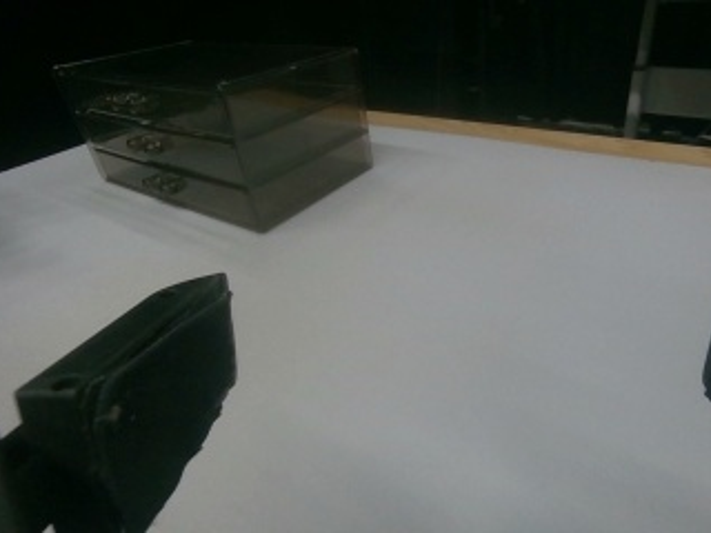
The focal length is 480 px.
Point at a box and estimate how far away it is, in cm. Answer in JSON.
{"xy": [221, 125], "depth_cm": 31.3}
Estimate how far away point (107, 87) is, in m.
0.371
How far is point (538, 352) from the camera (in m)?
0.235
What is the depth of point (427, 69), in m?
1.583
